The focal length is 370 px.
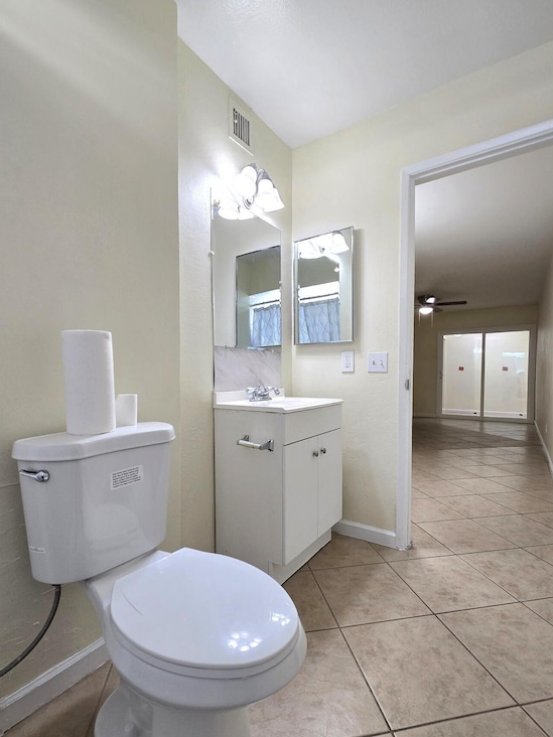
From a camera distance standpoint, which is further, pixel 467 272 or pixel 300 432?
pixel 467 272

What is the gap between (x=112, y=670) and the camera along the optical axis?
3.61 ft

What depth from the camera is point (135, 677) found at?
2.06 ft

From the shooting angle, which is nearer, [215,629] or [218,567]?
[215,629]

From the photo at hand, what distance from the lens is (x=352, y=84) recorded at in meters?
1.79

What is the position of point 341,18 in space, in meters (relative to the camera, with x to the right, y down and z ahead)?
(0.25, -1.31, 1.47)

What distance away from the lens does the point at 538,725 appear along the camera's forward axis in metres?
0.90

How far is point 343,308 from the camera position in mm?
2042

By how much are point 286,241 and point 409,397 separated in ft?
3.73

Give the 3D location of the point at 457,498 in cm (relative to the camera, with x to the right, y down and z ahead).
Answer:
(133, 97, 264)

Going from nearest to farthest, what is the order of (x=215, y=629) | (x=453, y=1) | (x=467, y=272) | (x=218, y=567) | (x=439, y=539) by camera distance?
(x=215, y=629) → (x=218, y=567) → (x=453, y=1) → (x=439, y=539) → (x=467, y=272)

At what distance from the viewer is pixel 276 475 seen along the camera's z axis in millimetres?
1459

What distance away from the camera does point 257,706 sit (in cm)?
97

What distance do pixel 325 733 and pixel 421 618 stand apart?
608 millimetres

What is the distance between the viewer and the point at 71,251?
1.09 meters

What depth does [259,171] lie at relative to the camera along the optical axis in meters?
1.87

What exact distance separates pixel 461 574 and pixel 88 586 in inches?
61.7

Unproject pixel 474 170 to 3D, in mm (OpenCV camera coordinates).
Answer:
(1315, -1299, 2523)

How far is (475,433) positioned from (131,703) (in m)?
6.00

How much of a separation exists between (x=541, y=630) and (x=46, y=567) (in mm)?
1618

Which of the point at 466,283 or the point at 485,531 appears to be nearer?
the point at 485,531

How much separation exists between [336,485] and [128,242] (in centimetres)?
142

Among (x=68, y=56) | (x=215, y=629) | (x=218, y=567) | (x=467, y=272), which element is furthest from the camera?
(x=467, y=272)
